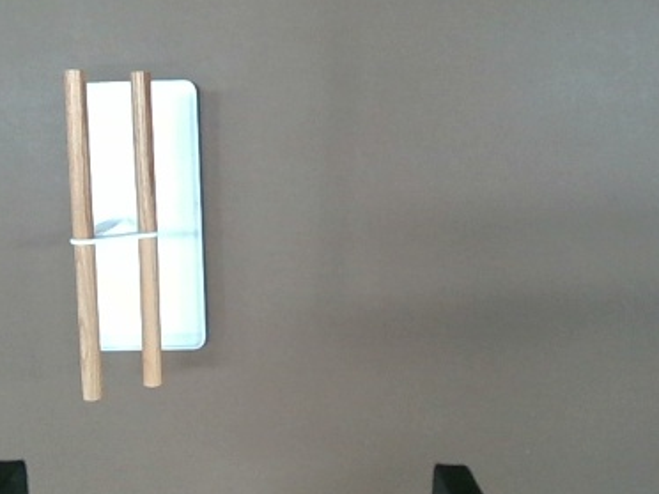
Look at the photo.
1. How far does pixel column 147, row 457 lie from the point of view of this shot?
I'd say 63.6 cm.
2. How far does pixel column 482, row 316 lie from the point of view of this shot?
I'd say 64.5 cm.
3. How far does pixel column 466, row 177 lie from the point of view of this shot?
I'd say 62.7 cm.
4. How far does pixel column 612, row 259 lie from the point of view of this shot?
I'd say 64.8 cm.
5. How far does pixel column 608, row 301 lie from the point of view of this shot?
I'd say 65.3 cm.
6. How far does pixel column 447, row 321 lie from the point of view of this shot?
I'd say 64.3 cm.
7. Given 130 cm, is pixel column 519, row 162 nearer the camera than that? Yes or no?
Yes.
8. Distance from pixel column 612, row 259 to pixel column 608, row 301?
Just about 4.0 cm.
